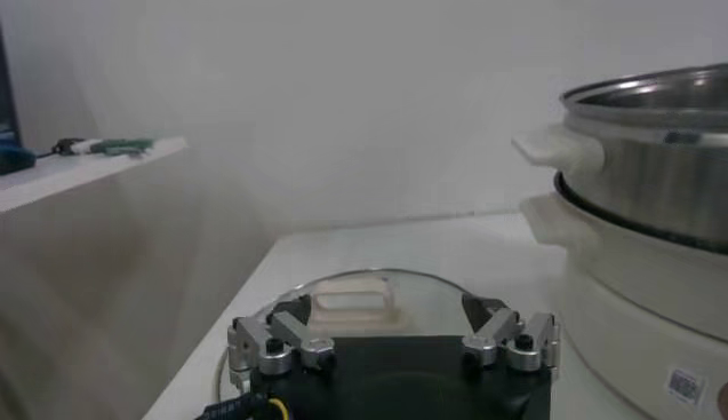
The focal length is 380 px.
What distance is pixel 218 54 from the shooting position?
616mm

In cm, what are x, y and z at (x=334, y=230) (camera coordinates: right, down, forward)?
(-5.4, 3.8, 68.5)

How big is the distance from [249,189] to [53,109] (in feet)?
1.25

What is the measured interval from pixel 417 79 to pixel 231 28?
1.012 ft

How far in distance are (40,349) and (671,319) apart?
46.87 inches

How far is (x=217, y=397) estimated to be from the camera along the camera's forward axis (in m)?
0.35

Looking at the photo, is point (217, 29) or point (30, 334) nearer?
point (217, 29)

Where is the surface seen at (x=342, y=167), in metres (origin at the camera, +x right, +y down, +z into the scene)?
(-0.038, -0.074, 0.659)

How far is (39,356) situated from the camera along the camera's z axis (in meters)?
0.89

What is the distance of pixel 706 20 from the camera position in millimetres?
526

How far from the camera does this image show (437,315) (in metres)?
0.41

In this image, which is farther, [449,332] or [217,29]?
[217,29]

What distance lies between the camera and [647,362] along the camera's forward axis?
0.24 meters

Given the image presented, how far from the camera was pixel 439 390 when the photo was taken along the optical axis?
5.52 inches

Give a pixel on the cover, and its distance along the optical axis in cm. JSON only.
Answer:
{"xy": [353, 299], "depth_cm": 38.7}

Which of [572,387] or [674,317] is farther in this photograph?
[572,387]

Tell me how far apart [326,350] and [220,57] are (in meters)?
0.60

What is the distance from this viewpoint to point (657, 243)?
0.21 metres
